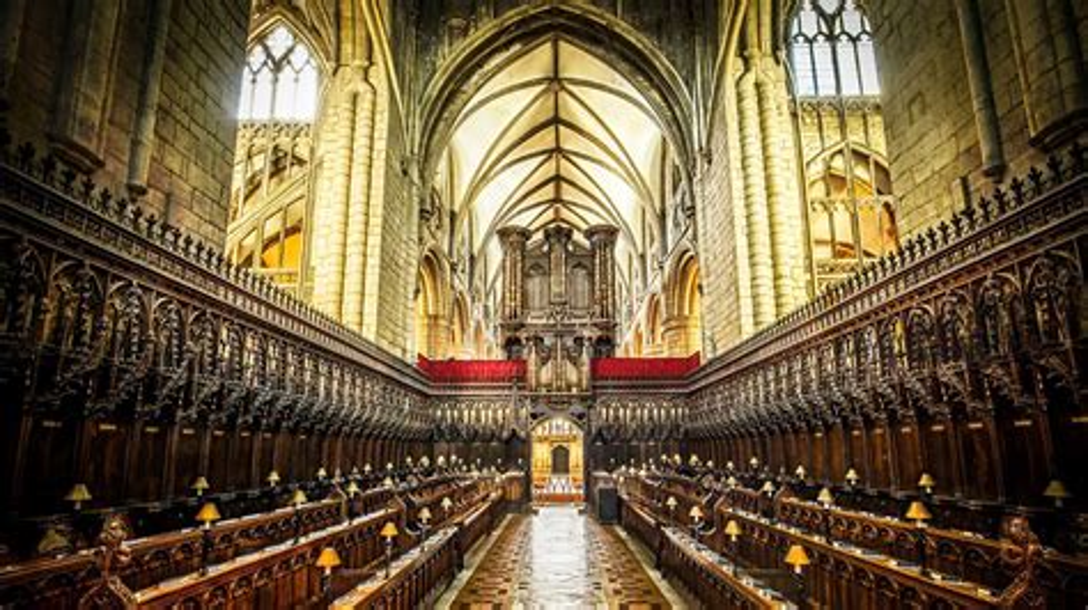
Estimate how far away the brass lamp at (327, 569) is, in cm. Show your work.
Edge pixels: (338, 552), (325, 604)
Real size ≈ 36.8 cm
Size in the image = √((338 − 325)² + (604 − 552)²) = 54 px
Focal length ≈ 600 px
Distance from the camera = focal length × real size ÷ size in the image = 600 × 36.8 ÷ 54 = 408.9 cm
